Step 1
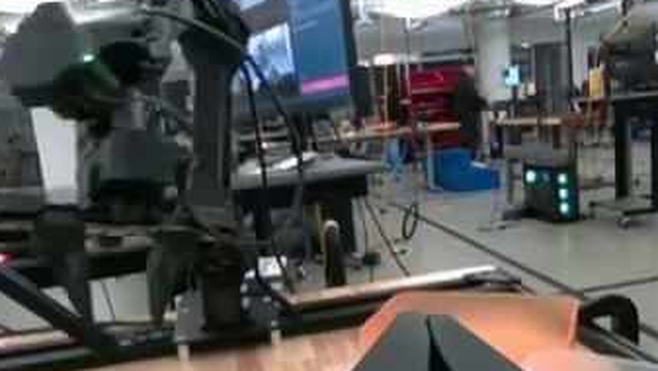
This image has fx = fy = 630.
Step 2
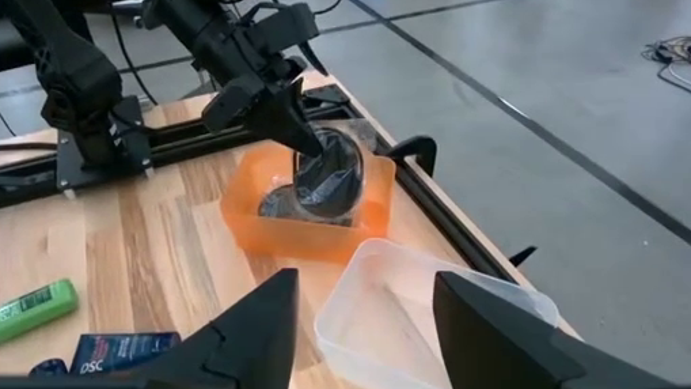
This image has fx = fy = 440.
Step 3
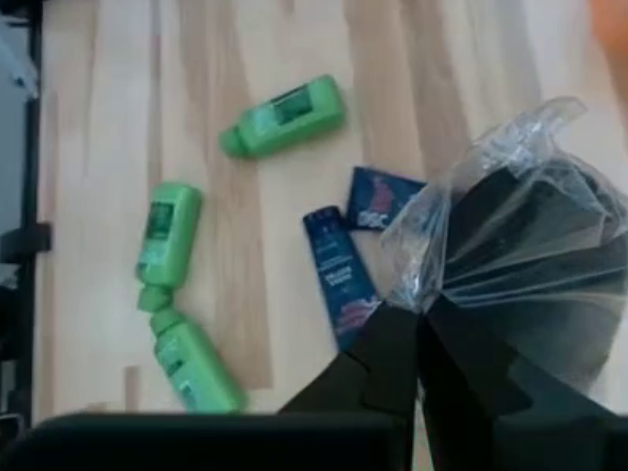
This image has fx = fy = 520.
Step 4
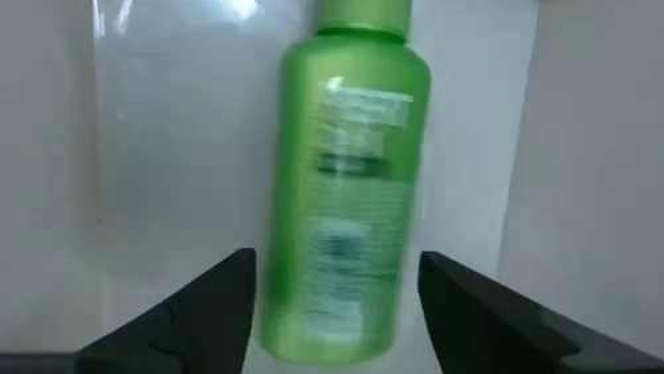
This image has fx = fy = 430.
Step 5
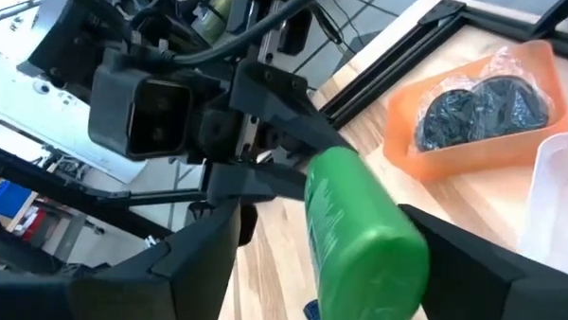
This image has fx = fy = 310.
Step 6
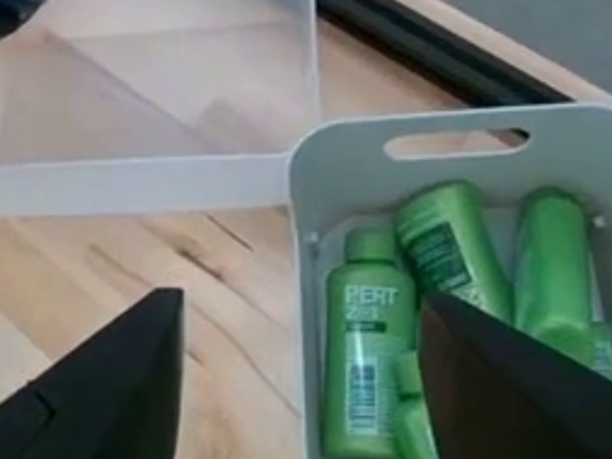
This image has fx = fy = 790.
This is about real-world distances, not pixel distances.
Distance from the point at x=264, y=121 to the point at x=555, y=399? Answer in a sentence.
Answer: My estimate is 1.1 ft.
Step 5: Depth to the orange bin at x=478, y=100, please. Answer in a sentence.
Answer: Its depth is about 1.2 ft.
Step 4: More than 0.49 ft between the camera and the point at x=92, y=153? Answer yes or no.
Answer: no
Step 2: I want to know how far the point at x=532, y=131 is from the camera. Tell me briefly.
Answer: Around 7.7 ft.
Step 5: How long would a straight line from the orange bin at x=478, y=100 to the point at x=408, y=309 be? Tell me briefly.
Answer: About 1.2 ft, straight-line.
